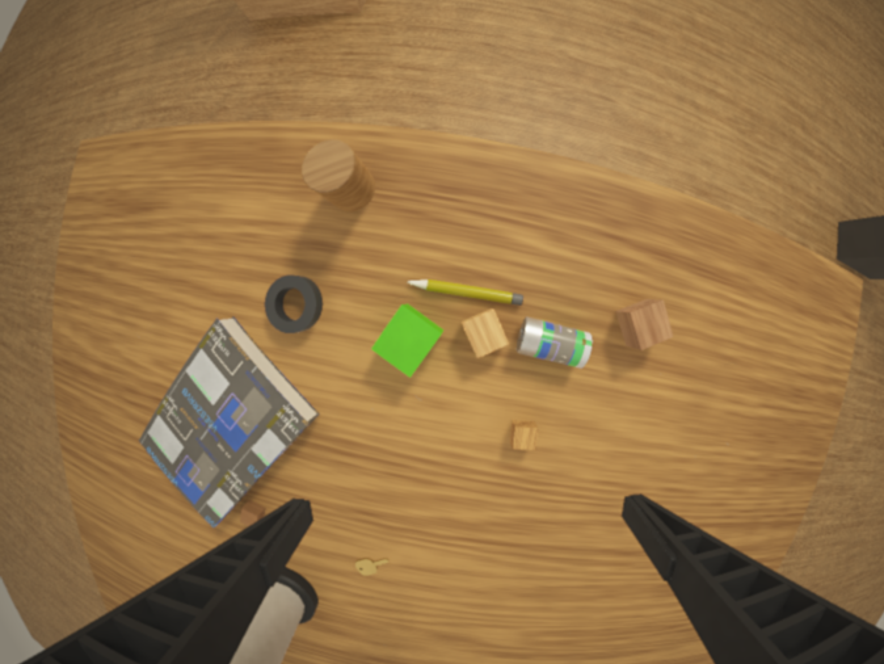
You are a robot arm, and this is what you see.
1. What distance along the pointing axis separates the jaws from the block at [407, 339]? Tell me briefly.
The block at [407, 339]: 22.5 centimetres.
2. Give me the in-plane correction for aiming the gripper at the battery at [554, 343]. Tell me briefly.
About 7.6 centimetres to the right and 2.0 centimetres up.
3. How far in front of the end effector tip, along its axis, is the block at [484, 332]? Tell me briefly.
23.4 centimetres in the pointing direction.
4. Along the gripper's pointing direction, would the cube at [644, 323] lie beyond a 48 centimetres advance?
no
